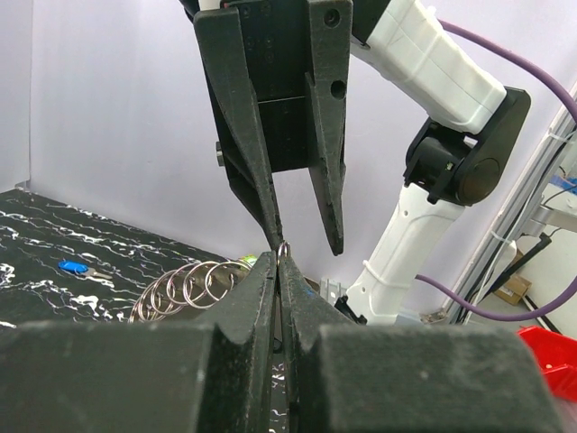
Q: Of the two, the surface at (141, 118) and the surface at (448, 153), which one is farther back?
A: The surface at (141, 118).
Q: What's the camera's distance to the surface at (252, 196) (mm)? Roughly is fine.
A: About 207 mm.
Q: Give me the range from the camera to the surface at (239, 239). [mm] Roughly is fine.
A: About 822 mm.
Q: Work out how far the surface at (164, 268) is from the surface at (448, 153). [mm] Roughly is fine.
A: About 548 mm.
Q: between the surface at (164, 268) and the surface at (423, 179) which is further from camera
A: The surface at (164, 268).
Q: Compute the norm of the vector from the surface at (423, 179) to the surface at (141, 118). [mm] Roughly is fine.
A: About 599 mm.
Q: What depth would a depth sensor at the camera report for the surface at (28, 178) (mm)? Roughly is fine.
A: About 845 mm.
